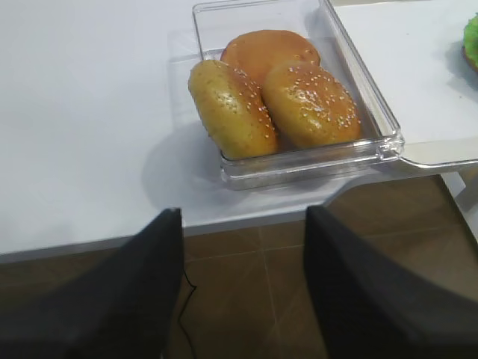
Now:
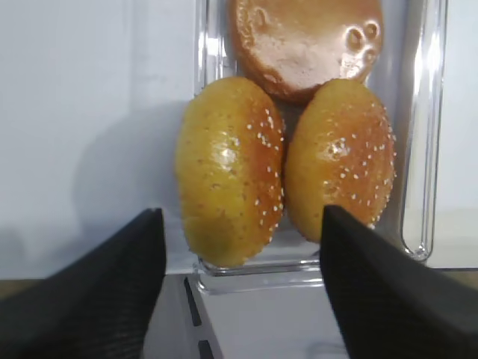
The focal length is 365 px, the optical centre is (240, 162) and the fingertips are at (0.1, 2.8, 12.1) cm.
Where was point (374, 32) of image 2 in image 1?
[311, 53]
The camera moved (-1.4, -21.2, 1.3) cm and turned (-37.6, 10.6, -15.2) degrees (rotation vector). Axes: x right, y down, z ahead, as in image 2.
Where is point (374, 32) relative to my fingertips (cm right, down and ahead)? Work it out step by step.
In image 1: (311, 53)
Lens distortion: small
Without the rotation = (311, 53) rotated by (37.6, -10.6, 15.2) degrees = (345, -292)
Shift in y = -292 - 32 = -324 px
Pixels from centre = -292 - 162 = -454 px
Depth = (focal length · move down - pixels from centre · move ahead) / shift = (365 · (-21.2) - (-454) · 1.3) / (-324) = (-7738 - (-590.2)) / (-324) = -7147.8 / (-324) = 22.1 cm
Right of the camera = (x - centre x) · depth / focal length = (374 - 240) · 22.1 / 365 = 8.1 cm
Down from the camera = (y - centre y) · depth / focal length = (32 - 162) · 22.1 / 365 = -7.9 cm
From the fingertips = (right, down, depth) - fingertips = (8.1, -7.9, 22.1) - (0.1, 2.8, 12.1) = (8.0, -10.7, 10.0) cm
Between the fingers? no
